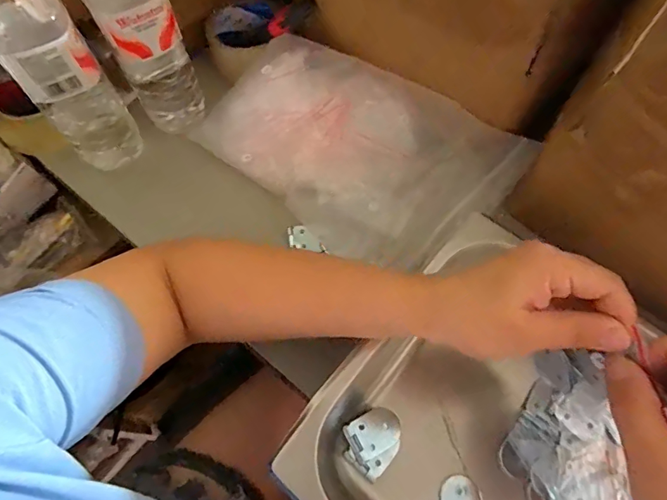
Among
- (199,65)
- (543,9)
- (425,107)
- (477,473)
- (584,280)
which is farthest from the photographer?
(199,65)

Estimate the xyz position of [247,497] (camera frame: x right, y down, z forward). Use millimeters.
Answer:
(-95, 277, 485)

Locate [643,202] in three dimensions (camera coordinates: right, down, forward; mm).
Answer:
(243, -37, 331)

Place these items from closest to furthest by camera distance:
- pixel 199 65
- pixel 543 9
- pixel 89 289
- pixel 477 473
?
pixel 89 289
pixel 543 9
pixel 477 473
pixel 199 65

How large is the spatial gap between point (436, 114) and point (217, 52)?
0.951ft

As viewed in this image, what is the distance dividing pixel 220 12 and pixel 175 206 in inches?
9.29

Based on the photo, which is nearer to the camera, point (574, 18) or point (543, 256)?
point (543, 256)

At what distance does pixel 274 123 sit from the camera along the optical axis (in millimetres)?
452

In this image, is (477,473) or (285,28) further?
(285,28)

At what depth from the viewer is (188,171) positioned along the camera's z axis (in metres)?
0.529

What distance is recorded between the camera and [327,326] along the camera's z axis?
317mm

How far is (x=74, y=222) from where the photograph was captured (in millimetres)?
503

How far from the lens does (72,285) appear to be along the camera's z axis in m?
0.280

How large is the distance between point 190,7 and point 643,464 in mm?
535

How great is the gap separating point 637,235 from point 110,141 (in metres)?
0.499

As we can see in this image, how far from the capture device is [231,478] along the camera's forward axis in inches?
19.17

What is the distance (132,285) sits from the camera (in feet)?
1.052

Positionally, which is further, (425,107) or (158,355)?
(425,107)

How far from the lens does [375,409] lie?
1.173 ft

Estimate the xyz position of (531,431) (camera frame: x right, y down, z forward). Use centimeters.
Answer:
(15.9, 14.6, 34.3)

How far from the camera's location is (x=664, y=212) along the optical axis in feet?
1.047

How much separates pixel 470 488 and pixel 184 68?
1.484 feet

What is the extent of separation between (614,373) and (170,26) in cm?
42.4
